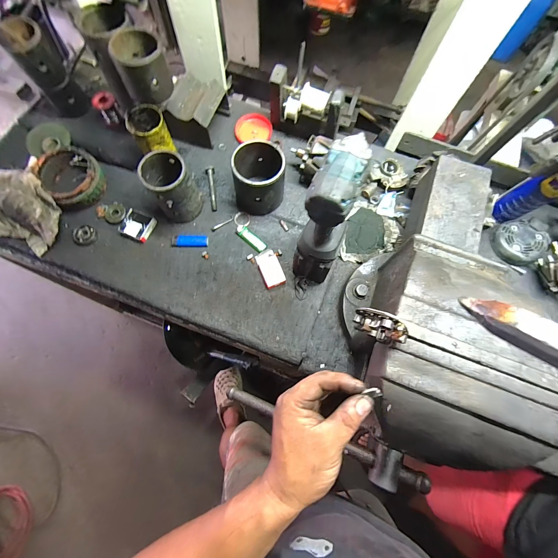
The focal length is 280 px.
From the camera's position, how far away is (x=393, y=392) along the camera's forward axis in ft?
0.997

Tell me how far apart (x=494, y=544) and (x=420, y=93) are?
3.513ft

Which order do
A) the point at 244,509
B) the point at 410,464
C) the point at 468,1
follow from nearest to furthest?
the point at 244,509, the point at 468,1, the point at 410,464

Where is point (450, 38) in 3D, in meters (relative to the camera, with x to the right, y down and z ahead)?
(0.360, -0.506, 0.591)

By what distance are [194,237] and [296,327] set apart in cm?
29.9

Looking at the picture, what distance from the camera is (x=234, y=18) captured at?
37.68 inches

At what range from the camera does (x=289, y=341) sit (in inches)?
22.46

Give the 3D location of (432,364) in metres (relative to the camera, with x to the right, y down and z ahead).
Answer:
(0.166, 0.093, 0.305)

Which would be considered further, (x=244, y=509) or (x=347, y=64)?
(x=347, y=64)

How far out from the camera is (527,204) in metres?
0.591

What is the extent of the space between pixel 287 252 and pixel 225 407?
87.0 centimetres

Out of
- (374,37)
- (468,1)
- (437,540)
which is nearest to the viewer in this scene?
(468,1)

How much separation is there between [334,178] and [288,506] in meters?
0.353

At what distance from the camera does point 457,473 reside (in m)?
0.726

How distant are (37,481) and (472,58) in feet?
6.671

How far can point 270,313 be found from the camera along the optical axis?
58.6 centimetres

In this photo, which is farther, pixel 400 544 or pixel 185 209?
pixel 185 209

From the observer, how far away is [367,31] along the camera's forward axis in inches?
78.45

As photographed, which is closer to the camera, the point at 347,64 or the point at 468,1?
the point at 468,1

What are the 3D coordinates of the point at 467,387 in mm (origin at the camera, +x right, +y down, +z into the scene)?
(199, 115, 297)

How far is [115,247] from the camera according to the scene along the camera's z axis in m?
0.630

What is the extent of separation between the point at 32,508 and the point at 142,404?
0.541 metres

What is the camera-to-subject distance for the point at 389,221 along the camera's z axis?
25.91 inches
